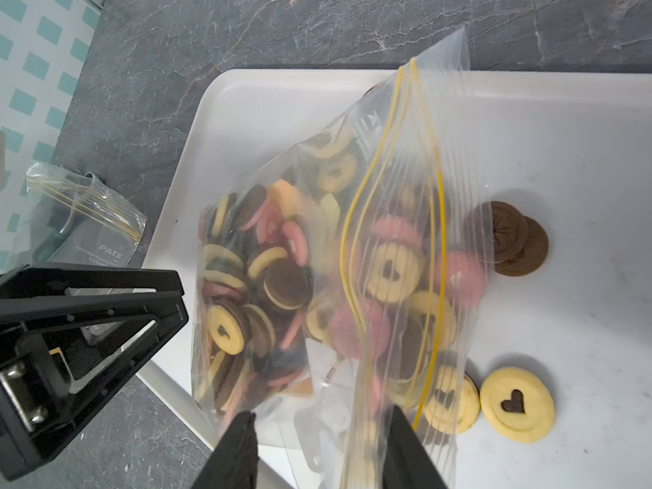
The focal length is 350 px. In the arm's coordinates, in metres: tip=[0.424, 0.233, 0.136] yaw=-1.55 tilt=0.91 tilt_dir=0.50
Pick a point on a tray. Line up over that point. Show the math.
Tray: pixel (649, 322)
Where the gripper would land: (314, 439)
Error right in the picture ~ 0.101 m
Error up in the picture ~ 0.035 m
Picture right, in the arm's axes = (cos(yaw), sin(yaw)) = (cos(-1.55), sin(-1.55)) = (0.021, -1.000)
Picture up, in the arm's axes = (-sin(yaw), cos(yaw)) = (1.000, 0.021)
Move = error right * picture right + error up * picture up = 0.101 * (0.021, -1.000) + 0.035 * (1.000, 0.021) = (0.037, -0.100) m
Goal = tip + move = (0.424, 0.233) + (0.037, -0.100) = (0.461, 0.133) m
Length of the move = sqrt(0.037**2 + (-0.100)**2) = 0.107 m
Lined up before the move (within 0.02 m)? 0.107 >= 0.02, so no
